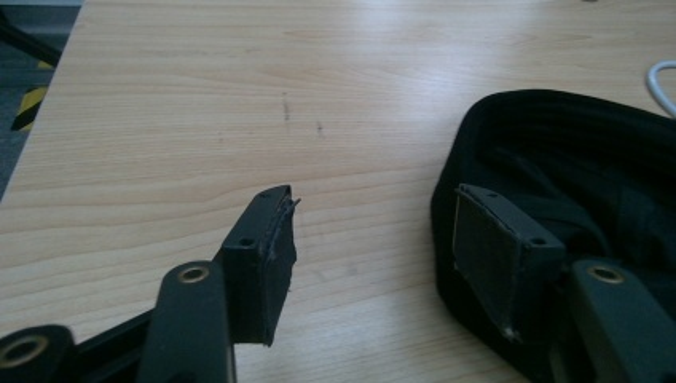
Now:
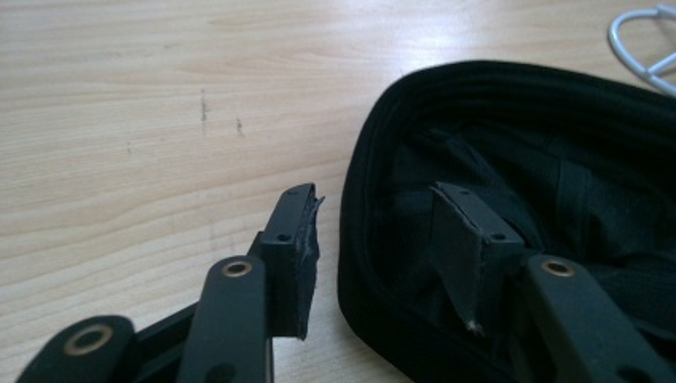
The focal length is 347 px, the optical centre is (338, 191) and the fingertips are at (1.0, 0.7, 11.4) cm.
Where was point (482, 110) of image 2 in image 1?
[545, 134]
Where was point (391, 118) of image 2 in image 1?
[476, 134]
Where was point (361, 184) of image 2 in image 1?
[449, 188]
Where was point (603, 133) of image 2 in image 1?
[655, 164]
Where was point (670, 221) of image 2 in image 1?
out of view
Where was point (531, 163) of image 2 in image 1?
[591, 184]
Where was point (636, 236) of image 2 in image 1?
out of view
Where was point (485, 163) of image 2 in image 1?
[550, 182]
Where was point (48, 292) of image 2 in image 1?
[158, 259]
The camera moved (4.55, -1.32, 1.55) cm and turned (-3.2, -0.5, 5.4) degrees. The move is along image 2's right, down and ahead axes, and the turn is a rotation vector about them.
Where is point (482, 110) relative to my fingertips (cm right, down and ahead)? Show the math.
Match in image 1: (545, 134)
Lens distortion: small
Without the rotation = (545, 134) rotated by (3.2, 0.5, -5.4) degrees = (544, 94)
Disparity in x = 544 - 482 = 62 px
Pixels from centre = 544 - 338 = 206 px
Depth = (focal length * move right - pixels from centre * move ahead) / disparity = (347 * 4.55 - 206 * 1.55) / 62 = (1578.85 - 319.3) / 62 = 1259.55 / 62 = 20.3 cm
Right of the camera = (x - centre x) * depth / focal length = (482 - 338) * 20.3 / 347 = 8.4 cm
Down from the camera = (y - centre y) * depth / focal length = (110 - 191) * 20.3 / 347 = -4.7 cm
From the fingertips = (right, down, depth) - fingertips = (8.4, -4.7, 20.3) - (1.0, 0.7, 11.4) = (7.4, -5.4, 8.9) cm
Would the fingertips close on that exact spot? no
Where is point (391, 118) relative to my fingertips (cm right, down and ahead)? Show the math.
Match in image 1: (476, 134)
Lens distortion: small
Without the rotation = (476, 134) rotated by (3.2, 0.5, -5.4) degrees = (474, 101)
Disparity in x = 474 - 391 = 83 px
Pixels from centre = 474 - 338 = 136 px
Depth = (focal length * move right - pixels from centre * move ahead) / disparity = (347 * 4.55 - 136 * 1.55) / 83 = (1578.85 - 210.8) / 83 = 1368.05 / 83 = 16.5 cm
Right of the camera = (x - centre x) * depth / focal length = (391 - 338) * 16.5 / 347 = 2.5 cm
Down from the camera = (y - centre y) * depth / focal length = (118 - 191) * 16.5 / 347 = -3.5 cm
From the fingertips = (right, down, depth) - fingertips = (2.5, -3.5, 16.5) - (1.0, 0.7, 11.4) = (1.5, -4.2, 5.1) cm
Would the fingertips close on that exact spot? no
